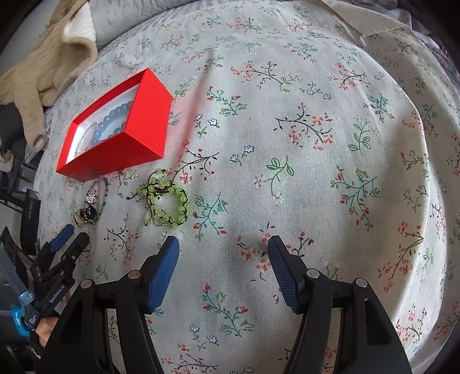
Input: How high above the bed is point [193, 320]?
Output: About 0.0 cm.
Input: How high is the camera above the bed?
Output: About 13.4 cm.
